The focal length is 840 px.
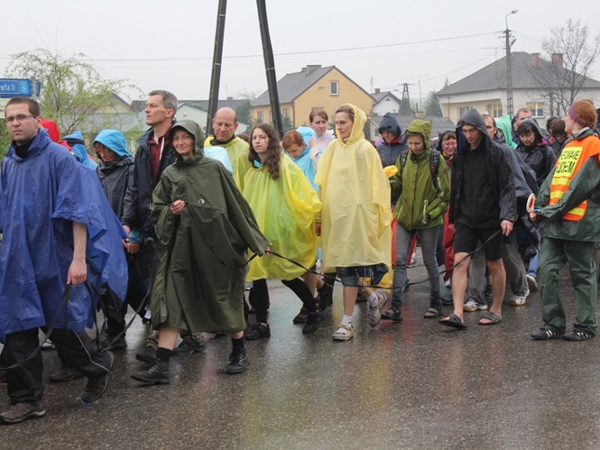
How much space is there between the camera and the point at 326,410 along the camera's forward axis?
526 centimetres

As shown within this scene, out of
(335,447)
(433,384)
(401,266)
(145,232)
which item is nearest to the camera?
(335,447)

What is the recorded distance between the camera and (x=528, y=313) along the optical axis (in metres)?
8.20

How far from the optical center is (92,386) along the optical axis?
5612 millimetres

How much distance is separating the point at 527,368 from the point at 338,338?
5.58 feet

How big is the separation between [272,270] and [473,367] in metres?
2.10

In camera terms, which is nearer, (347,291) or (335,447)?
(335,447)

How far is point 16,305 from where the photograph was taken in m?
5.18

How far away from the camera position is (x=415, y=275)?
10955 mm

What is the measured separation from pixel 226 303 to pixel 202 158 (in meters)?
1.07

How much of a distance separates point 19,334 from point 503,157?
4.44 m

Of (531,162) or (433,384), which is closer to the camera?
(433,384)

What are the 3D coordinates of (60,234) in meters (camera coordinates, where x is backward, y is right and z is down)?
(-5.33, -1.54, 0.06)

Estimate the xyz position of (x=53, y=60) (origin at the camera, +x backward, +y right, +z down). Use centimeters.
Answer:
(-2523, -747, -498)

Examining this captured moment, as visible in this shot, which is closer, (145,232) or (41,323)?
(41,323)

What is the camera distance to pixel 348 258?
287 inches

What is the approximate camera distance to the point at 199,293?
19.6 feet

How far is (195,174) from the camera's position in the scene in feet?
19.7

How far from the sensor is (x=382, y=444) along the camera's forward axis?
15.2 ft

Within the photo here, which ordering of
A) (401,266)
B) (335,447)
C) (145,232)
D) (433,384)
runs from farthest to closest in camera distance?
(401,266) > (145,232) > (433,384) > (335,447)

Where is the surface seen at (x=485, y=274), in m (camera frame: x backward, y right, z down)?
(-9.20, 2.04, 0.54)

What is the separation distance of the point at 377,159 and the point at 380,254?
2.78ft

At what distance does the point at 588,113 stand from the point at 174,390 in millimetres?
3986
